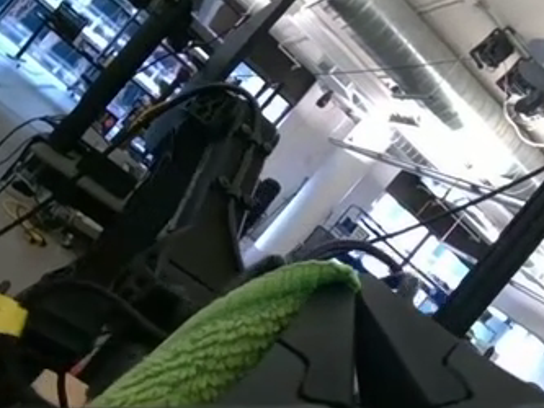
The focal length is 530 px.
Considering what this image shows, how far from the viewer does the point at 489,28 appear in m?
3.74

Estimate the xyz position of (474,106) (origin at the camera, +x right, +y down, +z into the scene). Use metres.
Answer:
(1.646, -0.787, 4.199)

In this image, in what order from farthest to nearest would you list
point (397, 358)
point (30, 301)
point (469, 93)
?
point (469, 93) > point (30, 301) > point (397, 358)

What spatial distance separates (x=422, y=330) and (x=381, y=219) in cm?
514.7

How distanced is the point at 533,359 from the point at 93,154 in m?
4.87

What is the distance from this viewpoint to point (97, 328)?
0.55 meters

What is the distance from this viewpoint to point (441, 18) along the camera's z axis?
4.10m

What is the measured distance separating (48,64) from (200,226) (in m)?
5.09

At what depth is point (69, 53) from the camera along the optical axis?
4.89m

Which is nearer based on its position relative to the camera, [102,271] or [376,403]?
[376,403]

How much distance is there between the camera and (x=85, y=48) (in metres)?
4.86

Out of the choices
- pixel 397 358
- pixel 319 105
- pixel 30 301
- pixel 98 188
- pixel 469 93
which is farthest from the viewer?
pixel 319 105

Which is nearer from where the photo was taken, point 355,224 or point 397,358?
point 397,358

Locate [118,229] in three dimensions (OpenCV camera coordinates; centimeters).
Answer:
(-15.5, 2.6, 54.7)

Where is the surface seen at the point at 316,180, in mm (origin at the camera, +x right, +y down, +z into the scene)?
(435, -227, 5121)

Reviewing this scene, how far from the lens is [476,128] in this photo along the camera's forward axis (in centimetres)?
432.9

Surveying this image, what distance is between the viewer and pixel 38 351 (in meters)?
0.55

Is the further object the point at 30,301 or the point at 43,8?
the point at 43,8

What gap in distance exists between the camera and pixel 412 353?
0.07 metres

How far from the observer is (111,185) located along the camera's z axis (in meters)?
1.05

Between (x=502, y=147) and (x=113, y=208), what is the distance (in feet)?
12.80

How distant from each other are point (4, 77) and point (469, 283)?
5022mm

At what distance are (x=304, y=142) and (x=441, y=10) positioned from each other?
1.74m
